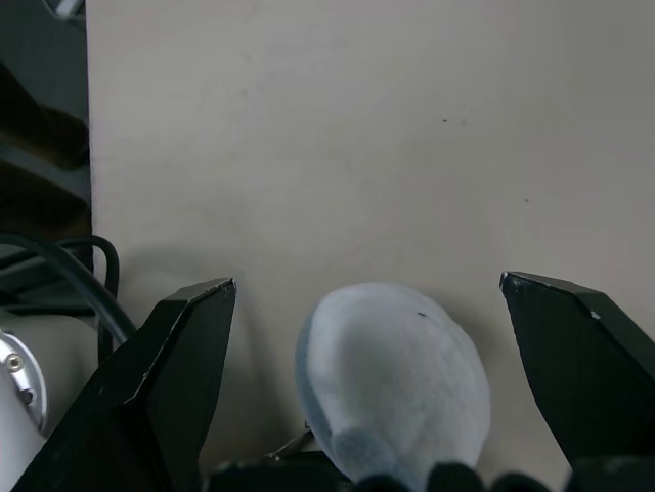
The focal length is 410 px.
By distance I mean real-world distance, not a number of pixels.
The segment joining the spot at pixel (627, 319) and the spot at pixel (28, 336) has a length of 0.196 meters.
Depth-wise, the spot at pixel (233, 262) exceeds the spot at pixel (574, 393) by 0.108 meters.
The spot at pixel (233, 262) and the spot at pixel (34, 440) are 0.095 meters apart.
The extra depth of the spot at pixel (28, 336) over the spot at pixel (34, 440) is 0.023 meters.
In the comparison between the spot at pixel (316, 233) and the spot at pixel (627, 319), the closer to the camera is the spot at pixel (627, 319).
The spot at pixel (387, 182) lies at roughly 0.181 meters from the camera.
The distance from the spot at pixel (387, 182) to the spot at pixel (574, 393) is 0.121 meters.
